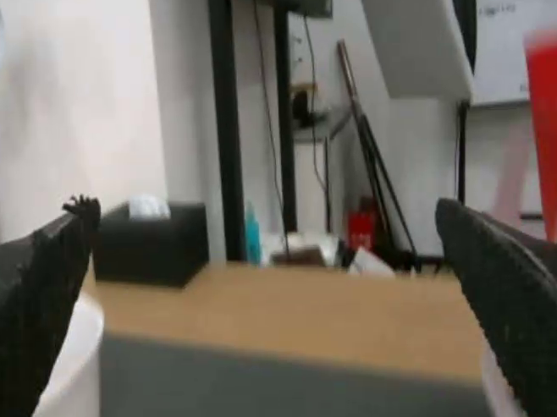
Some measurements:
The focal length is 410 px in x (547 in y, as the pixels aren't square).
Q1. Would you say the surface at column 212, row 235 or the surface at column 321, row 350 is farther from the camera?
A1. surface at column 212, row 235

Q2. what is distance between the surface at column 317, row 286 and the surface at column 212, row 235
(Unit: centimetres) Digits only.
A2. 40.0

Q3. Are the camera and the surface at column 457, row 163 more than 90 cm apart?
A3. yes

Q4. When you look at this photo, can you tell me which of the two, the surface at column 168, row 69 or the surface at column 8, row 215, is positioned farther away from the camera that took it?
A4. surface at column 8, row 215

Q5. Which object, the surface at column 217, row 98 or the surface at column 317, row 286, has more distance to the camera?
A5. surface at column 217, row 98

